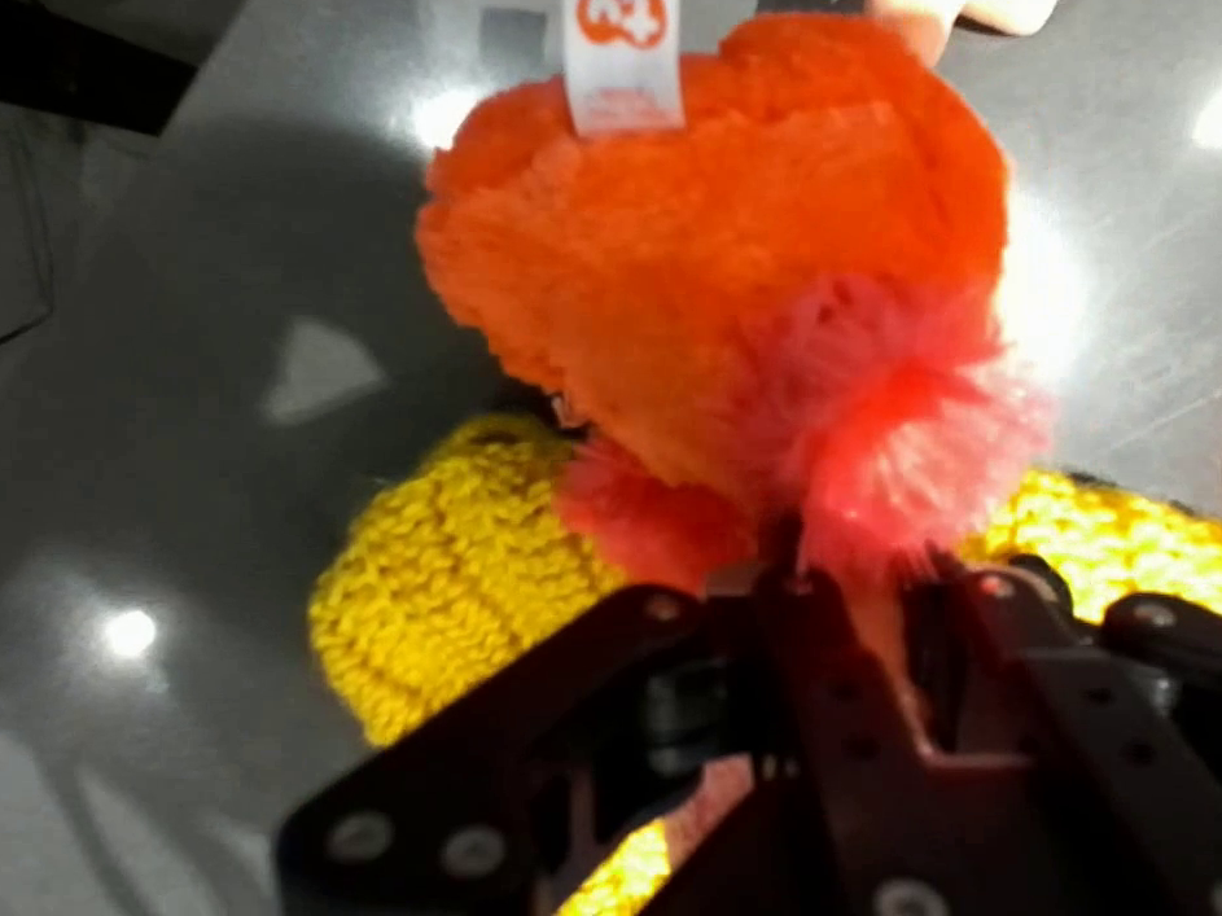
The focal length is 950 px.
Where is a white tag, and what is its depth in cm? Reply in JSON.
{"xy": [603, 101], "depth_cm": 12.7}
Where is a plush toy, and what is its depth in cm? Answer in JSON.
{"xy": [723, 276], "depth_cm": 12.8}
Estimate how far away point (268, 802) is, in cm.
26.2
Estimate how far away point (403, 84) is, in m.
0.224
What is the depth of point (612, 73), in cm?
12.6
